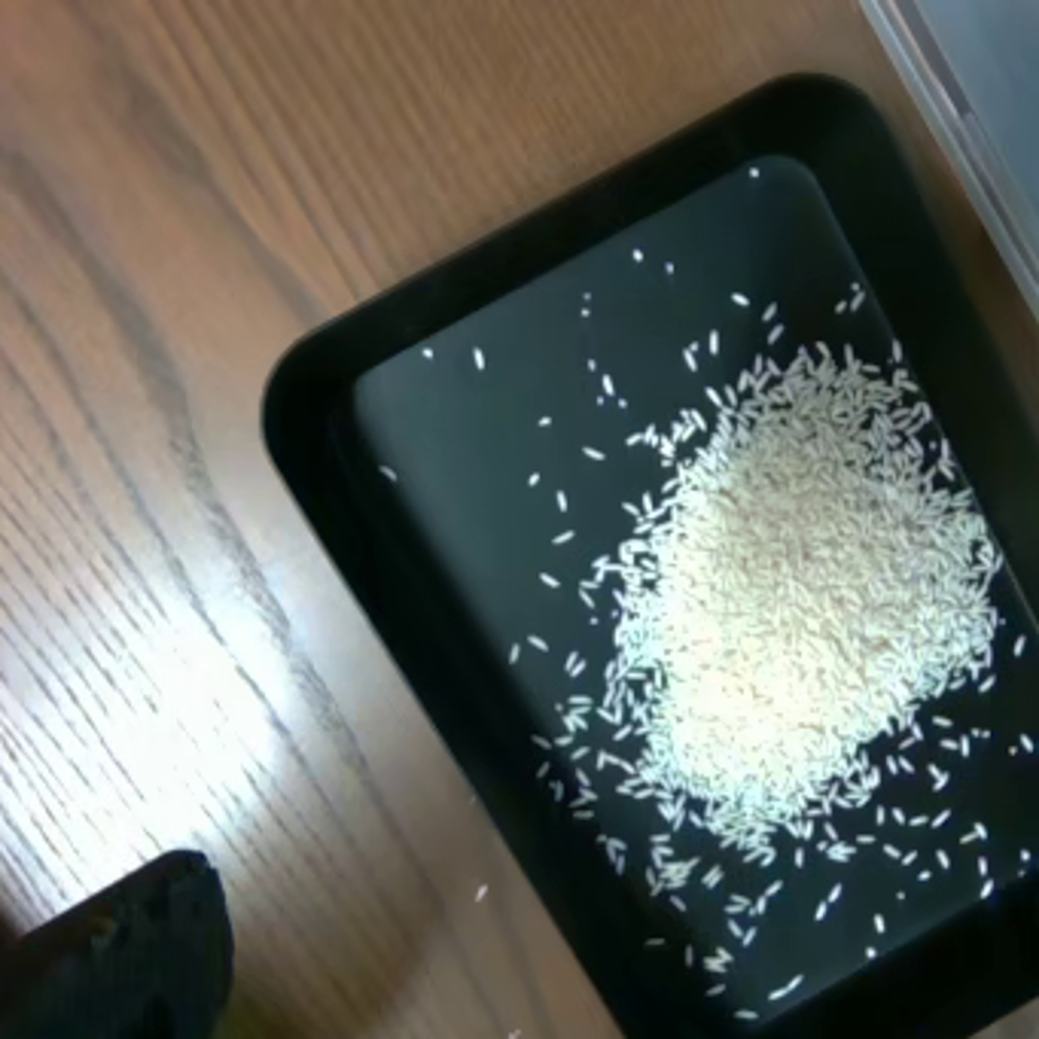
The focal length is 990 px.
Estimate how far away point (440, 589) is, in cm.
30.1
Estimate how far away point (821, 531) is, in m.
0.31
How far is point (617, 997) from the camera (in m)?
0.31
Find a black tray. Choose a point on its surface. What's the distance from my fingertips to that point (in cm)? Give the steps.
Where the fingertips would meet: pixel (622, 900), depth ≈ 9.5 cm
Black tray: pixel (769, 202), depth ≈ 29.8 cm
Forward = object depth − fingertip depth = 29.8 − 9.5 = 20.3 cm
Right of the fingertips ≈ 4.2 cm
Down from the fingertips ≈ -13.9 cm
Total distance = √(forward² + right² + down²) = √(20.3² + 4.2² + (-13.9)²) = 25.0 cm
